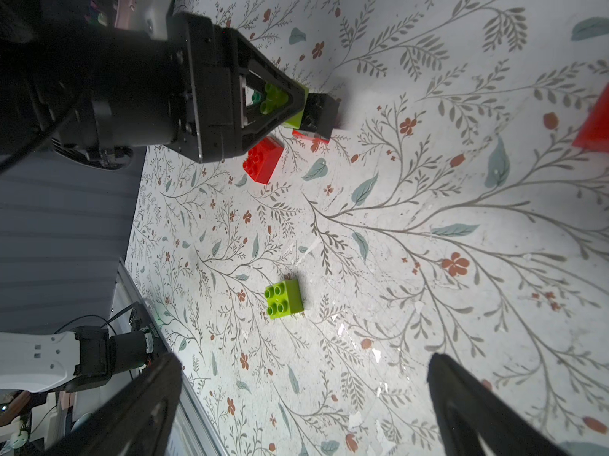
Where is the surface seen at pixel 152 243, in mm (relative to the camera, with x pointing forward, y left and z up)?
(555, 326, -31)

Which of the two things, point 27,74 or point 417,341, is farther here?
point 417,341

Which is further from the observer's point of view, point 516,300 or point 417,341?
point 417,341

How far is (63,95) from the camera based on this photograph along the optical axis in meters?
0.121

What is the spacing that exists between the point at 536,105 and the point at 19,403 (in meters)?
1.543

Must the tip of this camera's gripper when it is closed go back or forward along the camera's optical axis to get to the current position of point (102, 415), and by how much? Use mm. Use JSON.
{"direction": "back", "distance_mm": 29}

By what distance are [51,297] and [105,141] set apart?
73.3 centimetres

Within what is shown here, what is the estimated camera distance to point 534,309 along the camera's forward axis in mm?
149

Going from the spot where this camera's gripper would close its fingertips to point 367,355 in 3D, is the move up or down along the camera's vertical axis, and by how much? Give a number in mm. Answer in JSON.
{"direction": "down", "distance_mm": 51}

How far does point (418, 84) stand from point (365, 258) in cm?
14.0

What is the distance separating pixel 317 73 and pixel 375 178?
13.7cm

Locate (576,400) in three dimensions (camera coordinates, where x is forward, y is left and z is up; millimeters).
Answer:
(137, -146, -86)

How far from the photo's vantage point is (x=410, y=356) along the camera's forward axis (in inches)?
7.64

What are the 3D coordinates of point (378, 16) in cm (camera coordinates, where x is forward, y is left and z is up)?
(23.2, -6.8, 18.2)

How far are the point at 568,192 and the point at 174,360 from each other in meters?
0.213

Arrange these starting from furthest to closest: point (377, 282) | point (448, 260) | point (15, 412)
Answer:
1. point (15, 412)
2. point (377, 282)
3. point (448, 260)

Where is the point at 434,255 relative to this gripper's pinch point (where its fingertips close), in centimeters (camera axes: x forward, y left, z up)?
(9.2, -9.4, 3.0)

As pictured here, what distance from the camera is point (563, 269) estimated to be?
0.468ft

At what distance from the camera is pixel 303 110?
0.222 metres

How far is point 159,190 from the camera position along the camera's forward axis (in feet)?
1.814

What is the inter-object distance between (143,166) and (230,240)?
46.5cm

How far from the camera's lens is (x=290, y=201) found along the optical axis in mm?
290

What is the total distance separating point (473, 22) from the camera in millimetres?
180

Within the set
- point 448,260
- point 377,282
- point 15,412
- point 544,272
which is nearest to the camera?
point 544,272

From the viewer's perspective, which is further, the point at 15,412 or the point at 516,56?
the point at 15,412

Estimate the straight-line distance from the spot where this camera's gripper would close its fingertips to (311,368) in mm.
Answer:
178

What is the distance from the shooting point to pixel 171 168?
0.520 m
